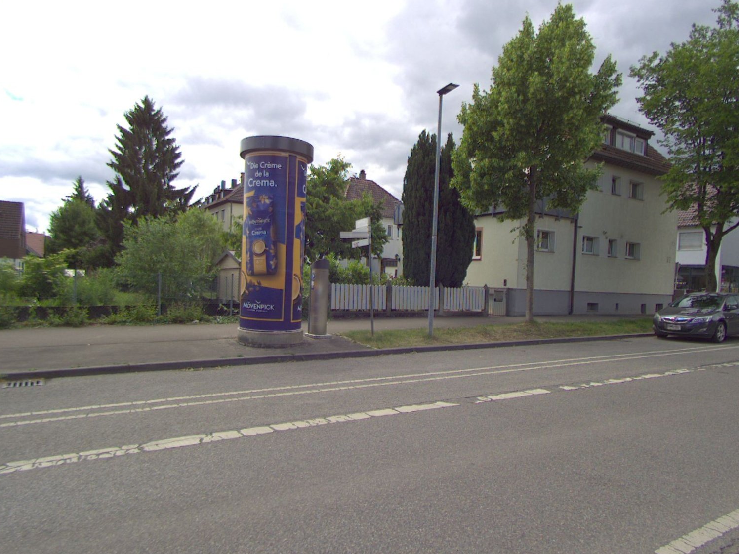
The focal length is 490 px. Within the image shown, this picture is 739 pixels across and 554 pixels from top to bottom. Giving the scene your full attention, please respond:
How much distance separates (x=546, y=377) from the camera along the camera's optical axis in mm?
8004

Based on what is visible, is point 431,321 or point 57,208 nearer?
point 431,321

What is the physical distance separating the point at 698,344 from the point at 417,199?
9320mm

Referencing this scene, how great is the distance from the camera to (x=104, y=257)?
54851mm

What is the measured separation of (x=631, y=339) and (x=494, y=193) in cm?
547

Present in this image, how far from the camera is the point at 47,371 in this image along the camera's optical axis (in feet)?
23.2

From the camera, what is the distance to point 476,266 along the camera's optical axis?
71.2 feet

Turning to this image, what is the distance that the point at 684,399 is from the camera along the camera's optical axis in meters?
6.62

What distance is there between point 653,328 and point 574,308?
6.02 meters

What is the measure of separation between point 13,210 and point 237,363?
50.0 meters

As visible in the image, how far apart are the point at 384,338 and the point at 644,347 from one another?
6.57 metres

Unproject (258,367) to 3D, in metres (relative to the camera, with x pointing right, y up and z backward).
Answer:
(-1.83, -1.43, -7.89)

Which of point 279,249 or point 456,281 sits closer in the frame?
point 279,249

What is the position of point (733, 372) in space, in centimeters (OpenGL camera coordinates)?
(645, -164, -903)

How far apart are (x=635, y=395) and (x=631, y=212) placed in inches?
824

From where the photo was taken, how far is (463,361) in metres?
9.32

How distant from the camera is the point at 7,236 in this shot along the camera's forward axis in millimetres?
43304

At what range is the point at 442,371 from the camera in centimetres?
813

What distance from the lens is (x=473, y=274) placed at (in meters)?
21.8

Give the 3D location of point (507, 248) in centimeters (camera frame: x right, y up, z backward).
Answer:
(563, 112, -2035)

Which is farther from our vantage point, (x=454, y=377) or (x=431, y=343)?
(x=431, y=343)

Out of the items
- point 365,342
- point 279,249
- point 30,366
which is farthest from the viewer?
point 365,342

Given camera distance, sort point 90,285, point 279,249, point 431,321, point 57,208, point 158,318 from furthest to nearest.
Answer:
point 57,208 > point 90,285 > point 431,321 > point 158,318 > point 279,249
